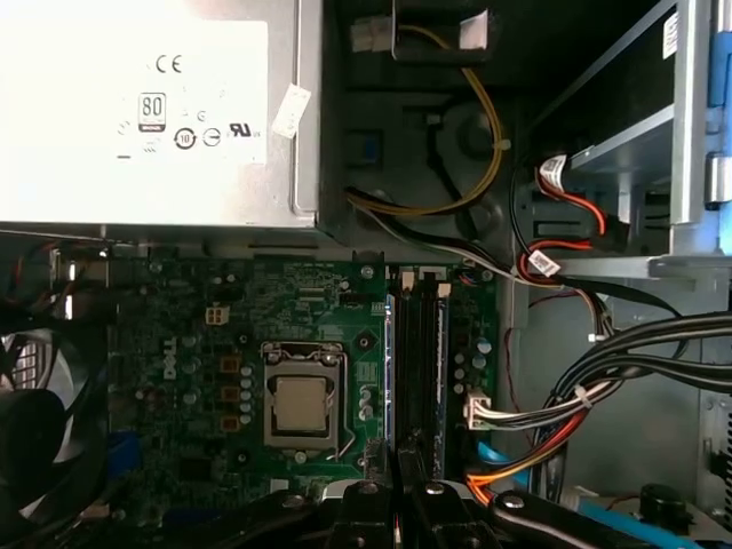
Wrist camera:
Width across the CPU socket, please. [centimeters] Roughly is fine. 5 cm
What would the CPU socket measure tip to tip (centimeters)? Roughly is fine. 7 cm
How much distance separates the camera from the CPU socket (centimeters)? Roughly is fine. 28 cm
